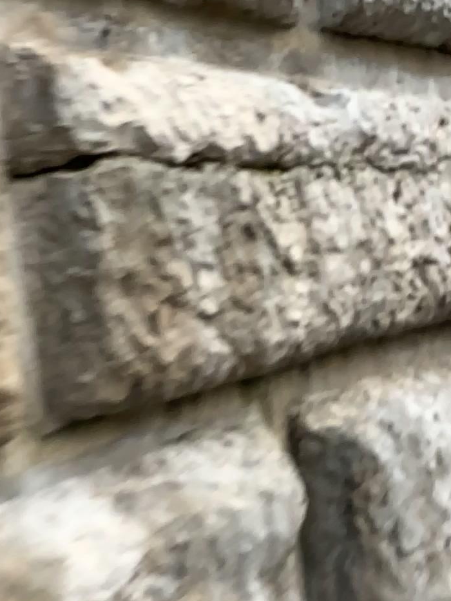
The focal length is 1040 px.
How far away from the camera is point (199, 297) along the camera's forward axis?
106 cm

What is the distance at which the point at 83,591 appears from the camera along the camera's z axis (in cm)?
89

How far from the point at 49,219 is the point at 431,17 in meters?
0.87

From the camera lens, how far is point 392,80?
1.60 metres

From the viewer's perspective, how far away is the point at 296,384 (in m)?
1.33

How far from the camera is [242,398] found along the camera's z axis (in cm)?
124

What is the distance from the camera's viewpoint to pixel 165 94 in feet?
3.44

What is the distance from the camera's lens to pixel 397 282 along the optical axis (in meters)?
1.43

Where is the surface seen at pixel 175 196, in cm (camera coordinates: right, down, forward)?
(-5, -10, 104)

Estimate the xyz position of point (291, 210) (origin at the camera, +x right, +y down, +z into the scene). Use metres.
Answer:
(0.08, -0.10, 1.21)

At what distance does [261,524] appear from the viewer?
3.73 ft

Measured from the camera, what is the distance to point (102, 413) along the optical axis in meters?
1.01

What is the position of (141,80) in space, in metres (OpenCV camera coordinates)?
(-0.08, -0.22, 1.04)
